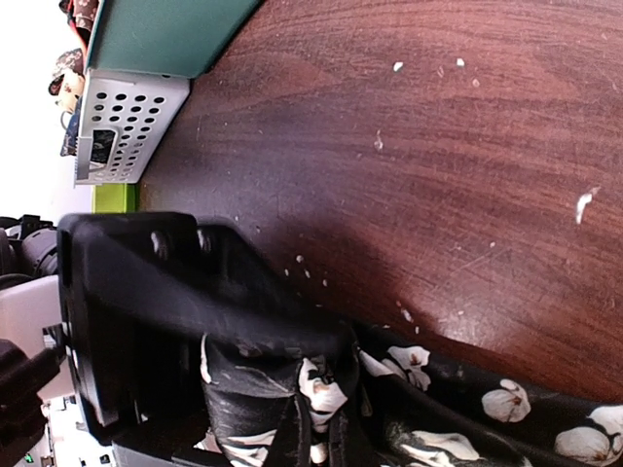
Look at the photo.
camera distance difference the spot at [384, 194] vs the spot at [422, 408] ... 0.022 metres
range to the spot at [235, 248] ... 0.121 metres
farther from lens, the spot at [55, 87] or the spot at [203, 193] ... the spot at [55, 87]
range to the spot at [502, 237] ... 0.070 metres
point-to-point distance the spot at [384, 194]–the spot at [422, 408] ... 0.062 metres
